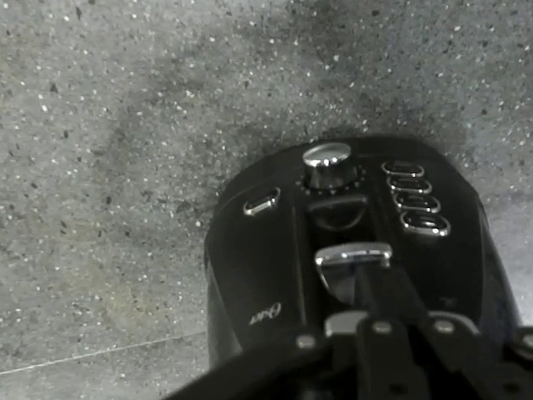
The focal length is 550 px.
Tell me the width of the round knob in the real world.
About 0.022 m.

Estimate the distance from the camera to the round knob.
About 0.251 m.

